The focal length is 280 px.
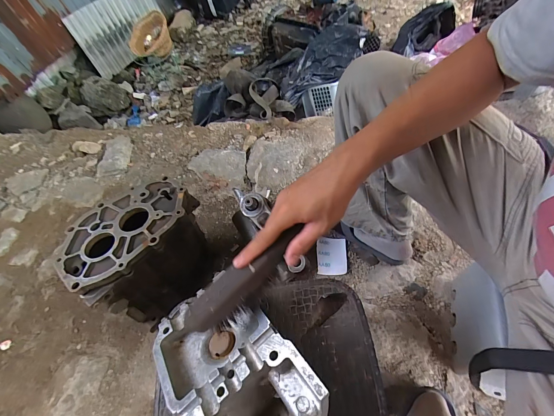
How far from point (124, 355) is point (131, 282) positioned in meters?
0.242

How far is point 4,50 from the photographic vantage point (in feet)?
4.920

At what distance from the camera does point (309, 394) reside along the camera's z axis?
0.277 meters

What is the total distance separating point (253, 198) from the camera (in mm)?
515

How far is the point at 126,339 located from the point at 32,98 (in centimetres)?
173.7

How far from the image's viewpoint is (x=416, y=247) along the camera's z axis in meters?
0.700

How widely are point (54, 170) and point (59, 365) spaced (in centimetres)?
66.1

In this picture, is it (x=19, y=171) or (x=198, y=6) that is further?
(x=198, y=6)

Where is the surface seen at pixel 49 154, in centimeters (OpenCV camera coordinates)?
(-84.7, -19.9, 105.6)

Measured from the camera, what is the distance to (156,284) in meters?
0.597

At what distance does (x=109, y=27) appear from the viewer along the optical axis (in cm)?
197.1

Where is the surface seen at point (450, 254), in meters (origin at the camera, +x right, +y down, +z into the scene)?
(0.412, 0.111, 0.673)

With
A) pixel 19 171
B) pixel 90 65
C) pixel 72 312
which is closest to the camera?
pixel 72 312

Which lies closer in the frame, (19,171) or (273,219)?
(273,219)

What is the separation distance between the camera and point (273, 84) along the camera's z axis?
114.2cm

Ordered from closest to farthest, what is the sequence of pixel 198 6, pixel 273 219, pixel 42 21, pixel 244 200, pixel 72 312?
pixel 273 219, pixel 244 200, pixel 72 312, pixel 42 21, pixel 198 6

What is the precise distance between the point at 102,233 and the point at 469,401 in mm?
765

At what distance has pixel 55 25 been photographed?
5.574 ft

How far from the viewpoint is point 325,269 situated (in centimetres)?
70.3

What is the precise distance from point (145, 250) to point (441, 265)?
25.63 inches

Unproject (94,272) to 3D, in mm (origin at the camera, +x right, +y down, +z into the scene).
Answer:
(-324, 115, 503)

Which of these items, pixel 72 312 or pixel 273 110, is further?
pixel 273 110

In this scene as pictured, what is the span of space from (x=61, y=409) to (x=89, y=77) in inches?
80.60
